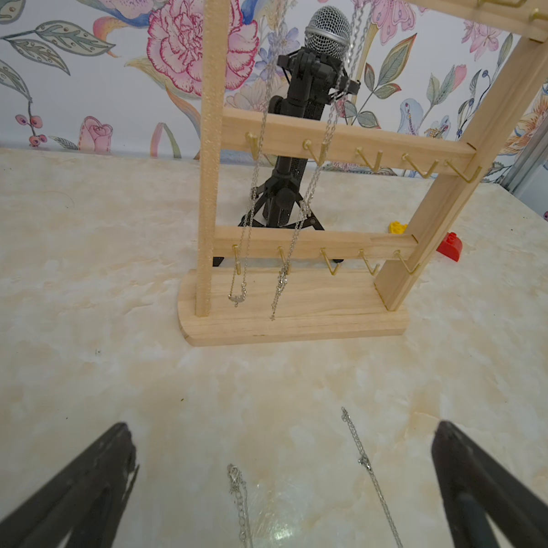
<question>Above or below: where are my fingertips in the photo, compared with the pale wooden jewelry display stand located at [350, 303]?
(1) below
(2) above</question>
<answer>1</answer>
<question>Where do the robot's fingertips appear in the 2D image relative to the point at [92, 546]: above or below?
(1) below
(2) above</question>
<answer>2</answer>
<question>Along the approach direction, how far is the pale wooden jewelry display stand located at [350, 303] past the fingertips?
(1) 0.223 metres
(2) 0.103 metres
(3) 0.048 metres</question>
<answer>1</answer>
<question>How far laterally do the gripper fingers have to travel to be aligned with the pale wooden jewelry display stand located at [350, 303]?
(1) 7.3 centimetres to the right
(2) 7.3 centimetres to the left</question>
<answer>1</answer>
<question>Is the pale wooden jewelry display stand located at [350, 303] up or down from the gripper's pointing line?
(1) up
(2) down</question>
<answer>2</answer>
